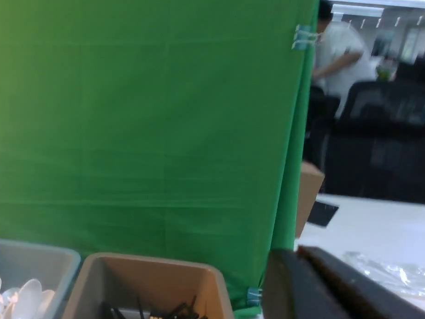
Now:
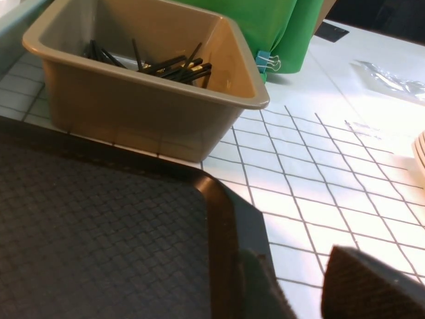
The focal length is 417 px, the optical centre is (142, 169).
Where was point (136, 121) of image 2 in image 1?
out of view
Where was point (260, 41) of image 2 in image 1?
[247, 281]
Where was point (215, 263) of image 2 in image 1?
out of view
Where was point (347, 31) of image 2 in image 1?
[337, 207]
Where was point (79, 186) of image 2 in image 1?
out of view
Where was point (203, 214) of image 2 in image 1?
out of view
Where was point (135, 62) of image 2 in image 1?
[141, 315]
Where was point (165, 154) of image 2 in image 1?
out of view
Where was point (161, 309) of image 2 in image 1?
out of view
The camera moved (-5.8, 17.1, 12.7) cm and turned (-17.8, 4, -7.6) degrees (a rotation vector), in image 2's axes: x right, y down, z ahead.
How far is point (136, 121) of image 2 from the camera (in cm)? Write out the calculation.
Same point in image 1: out of view, so can't triangulate
Estimated depth ≈ 40.1 cm
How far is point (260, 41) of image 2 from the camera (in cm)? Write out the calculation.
Same point in image 1: (247, 281)
Lens distortion: small
Corrected for the turn = (247, 281) rotated by (17.8, -4, 7.6) degrees = (207, 159)
Parallax in y = 159 - 41 = 118 px
Pixels from centre = 159 - 169 = -10 px
Depth = (focal length · move down - pixels from centre · move ahead) / parallax = (417 · 17.1 - (-10) · 12.7) / 118 = (7130.7 - (-127)) / 118 = 7257.7 / 118 = 61.5 cm
